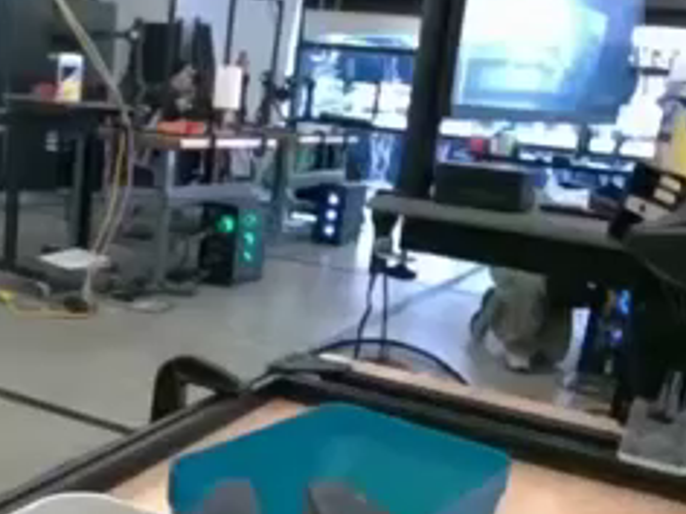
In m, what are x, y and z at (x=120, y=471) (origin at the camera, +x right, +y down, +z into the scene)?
(-0.144, 0.140, 0.590)

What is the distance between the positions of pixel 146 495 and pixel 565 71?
1.075 metres

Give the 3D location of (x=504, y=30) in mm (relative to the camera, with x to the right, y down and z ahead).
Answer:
(193, -279, 1253)

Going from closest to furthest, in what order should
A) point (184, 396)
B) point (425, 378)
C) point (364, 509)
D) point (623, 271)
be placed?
point (364, 509)
point (184, 396)
point (425, 378)
point (623, 271)

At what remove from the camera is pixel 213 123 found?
203.07 inches

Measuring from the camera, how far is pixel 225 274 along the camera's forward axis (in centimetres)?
520.4

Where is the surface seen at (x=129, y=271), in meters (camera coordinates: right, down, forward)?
(-1.115, 0.074, 4.810)

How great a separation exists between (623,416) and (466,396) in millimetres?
144

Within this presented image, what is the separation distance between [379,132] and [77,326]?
2297mm

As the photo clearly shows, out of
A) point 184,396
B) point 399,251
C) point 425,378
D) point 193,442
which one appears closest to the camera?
point 193,442

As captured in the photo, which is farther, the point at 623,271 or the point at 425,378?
the point at 623,271

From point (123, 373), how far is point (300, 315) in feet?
4.544

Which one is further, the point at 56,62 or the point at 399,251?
the point at 56,62

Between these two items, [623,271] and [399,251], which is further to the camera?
[399,251]

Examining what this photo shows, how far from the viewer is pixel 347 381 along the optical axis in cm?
85.4

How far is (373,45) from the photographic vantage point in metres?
5.518

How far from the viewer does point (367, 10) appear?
5718mm

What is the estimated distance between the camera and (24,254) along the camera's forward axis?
483.3 centimetres

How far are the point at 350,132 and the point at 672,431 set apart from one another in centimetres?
484.3

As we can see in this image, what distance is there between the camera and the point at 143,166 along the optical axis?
4971 millimetres

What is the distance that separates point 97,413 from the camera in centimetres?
306.7

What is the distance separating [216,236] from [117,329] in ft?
3.839

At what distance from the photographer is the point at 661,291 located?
110.3cm
